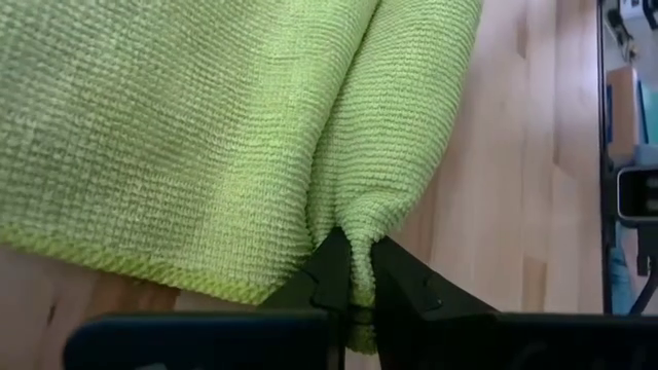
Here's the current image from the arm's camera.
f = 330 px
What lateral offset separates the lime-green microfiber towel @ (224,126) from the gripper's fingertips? Measured sideways from the fingers, the position of the lime-green microfiber towel @ (224,126) is 41 mm left.
